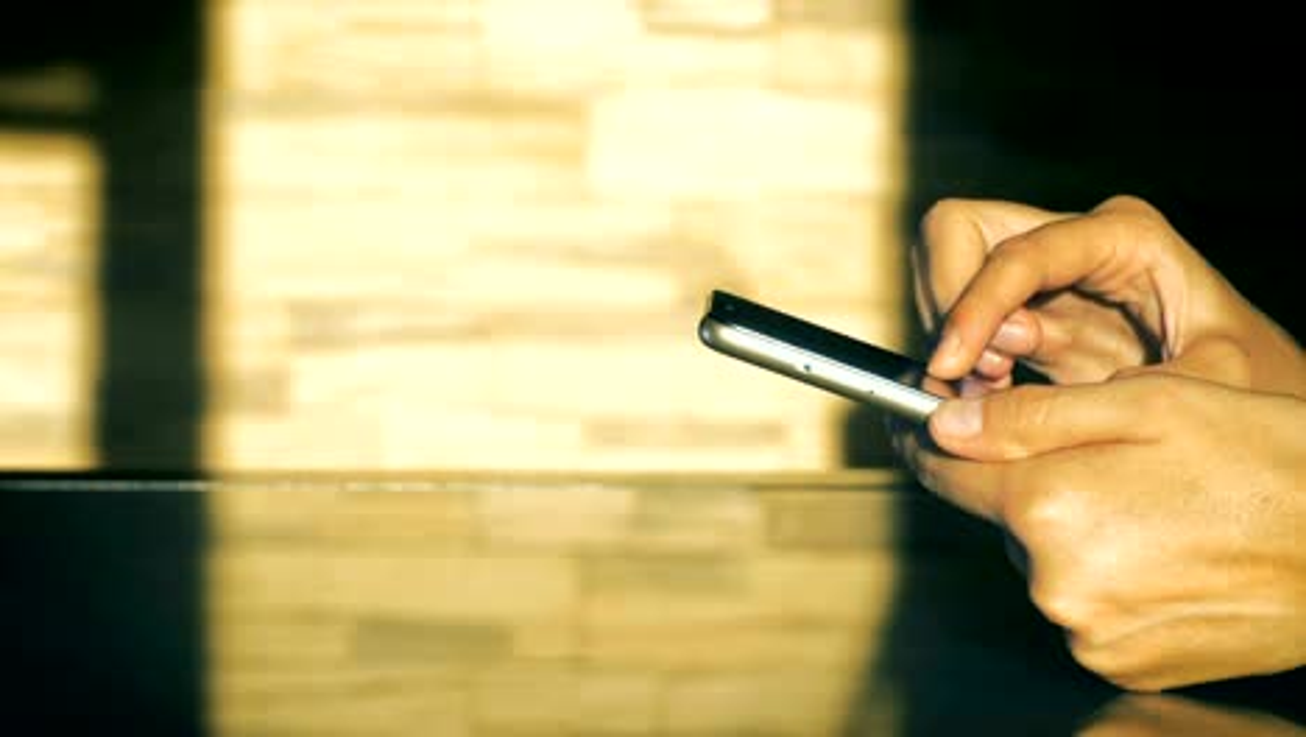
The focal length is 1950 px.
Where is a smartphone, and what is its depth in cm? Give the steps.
Location: (816, 355)
Opposite edges: (704, 314), (941, 400)
Size in pixels = √((941 − 704)² + (400 − 314)²) = 252 px
Real size ≈ 8.8 cm
Depth = focal length × real size / size in pixels = 1950 × 8.8 / 252 = 68.1 cm
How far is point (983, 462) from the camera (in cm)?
64.0
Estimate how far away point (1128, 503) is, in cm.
61.7
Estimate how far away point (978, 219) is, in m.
0.738
